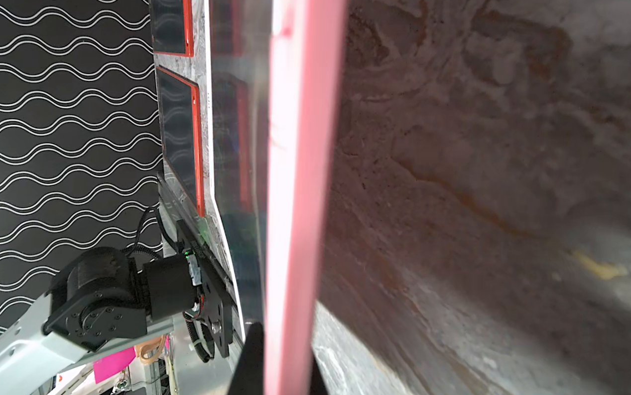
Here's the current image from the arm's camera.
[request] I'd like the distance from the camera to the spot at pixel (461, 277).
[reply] 12 cm
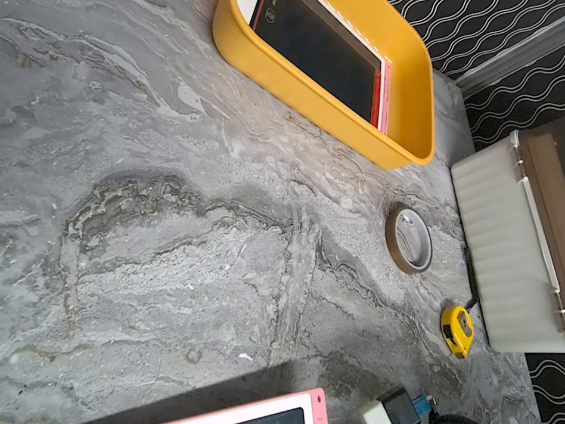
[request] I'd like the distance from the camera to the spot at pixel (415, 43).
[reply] 59 cm
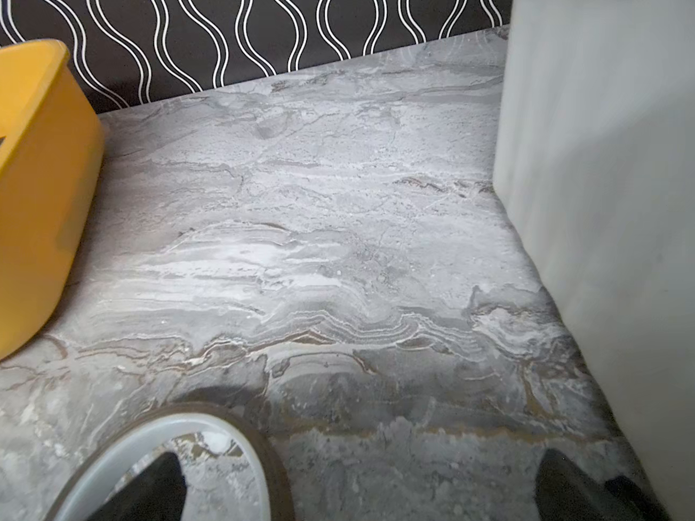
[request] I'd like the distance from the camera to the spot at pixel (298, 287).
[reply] 20 cm
